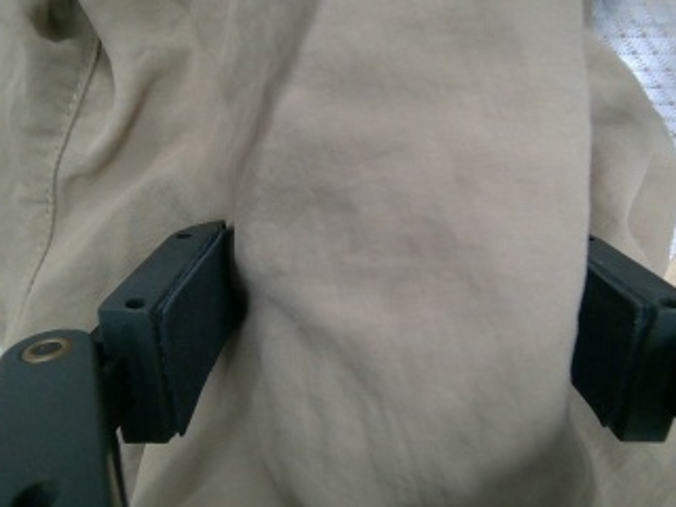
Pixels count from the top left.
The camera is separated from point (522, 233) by 6.8cm.
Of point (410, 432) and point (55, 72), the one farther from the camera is point (55, 72).
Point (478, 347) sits 6.7cm from the camera.
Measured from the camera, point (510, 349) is 6.7cm away.
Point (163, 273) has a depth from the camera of 7.5cm.
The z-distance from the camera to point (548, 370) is 6.9cm.
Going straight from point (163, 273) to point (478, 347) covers 5.0cm.
